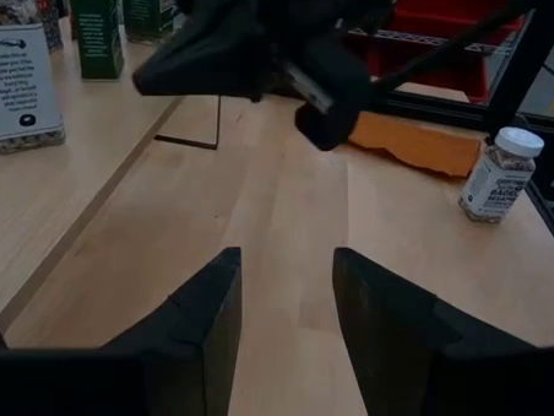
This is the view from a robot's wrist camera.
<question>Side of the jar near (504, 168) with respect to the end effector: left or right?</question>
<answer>right</answer>
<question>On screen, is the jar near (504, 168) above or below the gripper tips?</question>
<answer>In the picture, the jar near (504, 168) is above the gripper tips.</answer>
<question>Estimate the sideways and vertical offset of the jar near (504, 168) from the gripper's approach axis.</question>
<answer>It's 0.268 metres right and 0.062 metres down.</answer>
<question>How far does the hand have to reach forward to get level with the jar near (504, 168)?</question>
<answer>0.328 metres in the pointing direction.</answer>
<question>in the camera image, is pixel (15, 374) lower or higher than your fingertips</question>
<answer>In the camera image, pixel (15, 374) appears lower than the fingertips.</answer>
